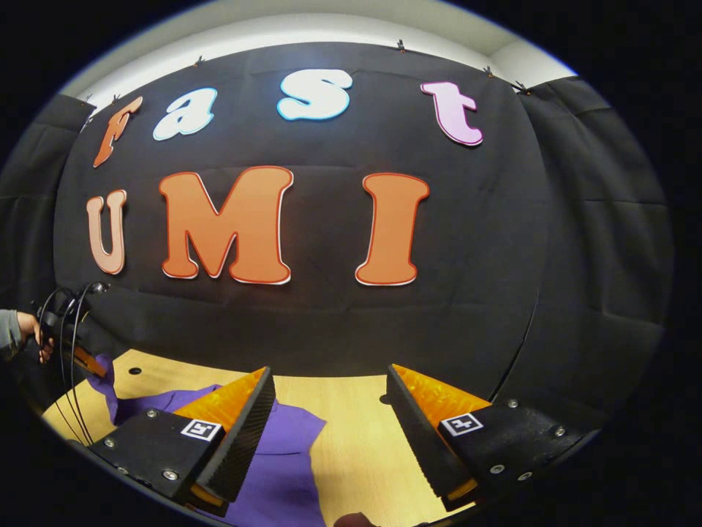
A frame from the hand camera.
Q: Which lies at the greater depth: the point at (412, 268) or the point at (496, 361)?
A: the point at (496, 361)
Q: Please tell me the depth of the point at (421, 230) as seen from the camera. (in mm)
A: about 575 millimetres
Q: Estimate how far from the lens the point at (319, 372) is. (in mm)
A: about 667 millimetres
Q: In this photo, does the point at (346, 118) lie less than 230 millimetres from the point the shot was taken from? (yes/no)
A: no
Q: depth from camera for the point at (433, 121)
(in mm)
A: about 510 millimetres
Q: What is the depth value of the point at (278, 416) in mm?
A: about 456 millimetres
